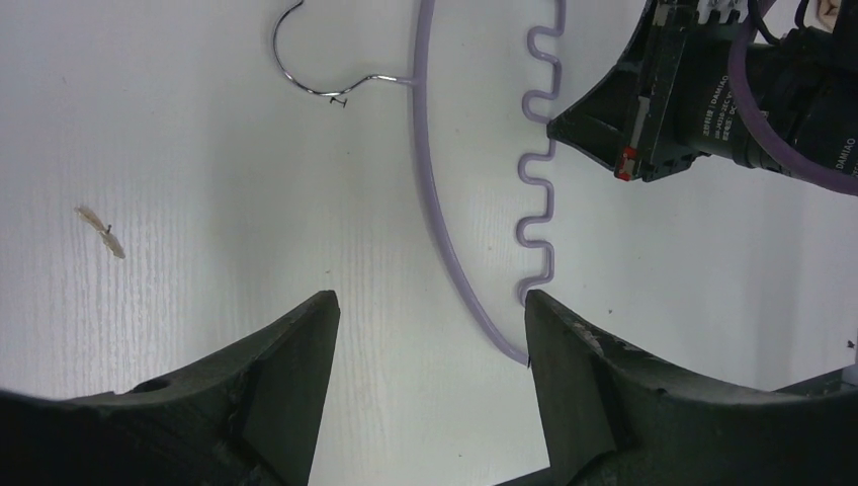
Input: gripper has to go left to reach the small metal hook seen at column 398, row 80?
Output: yes
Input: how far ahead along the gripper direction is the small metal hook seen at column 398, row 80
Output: 17.6 cm
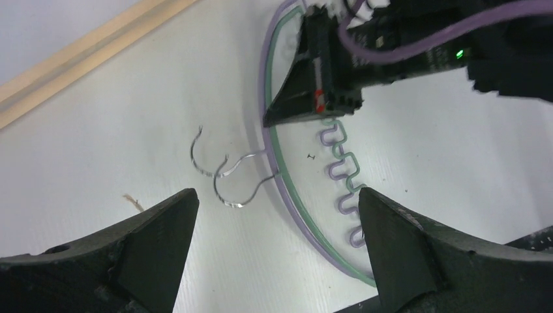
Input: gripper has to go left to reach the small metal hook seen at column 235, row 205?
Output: yes
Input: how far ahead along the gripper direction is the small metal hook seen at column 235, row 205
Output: 9.8 cm
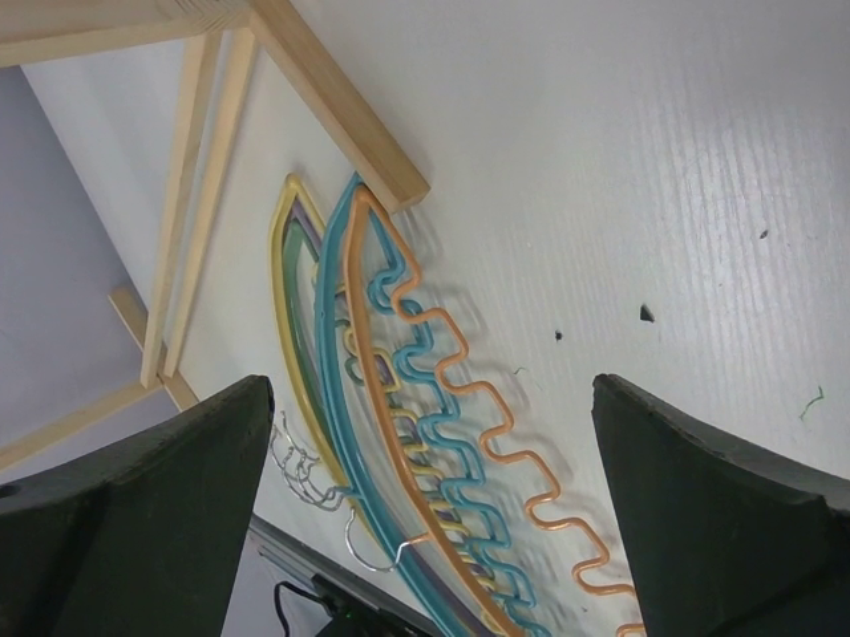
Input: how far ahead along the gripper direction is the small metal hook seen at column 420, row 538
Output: 5.5 cm
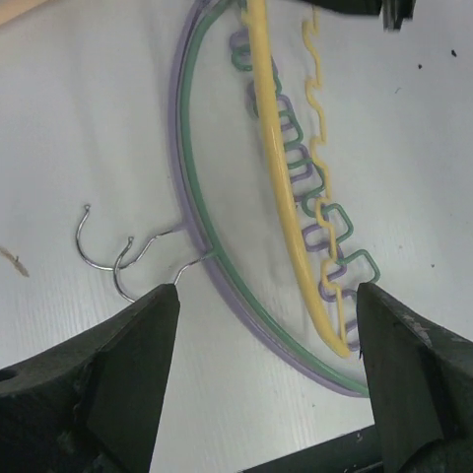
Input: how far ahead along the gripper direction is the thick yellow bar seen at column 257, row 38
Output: 15.7 cm
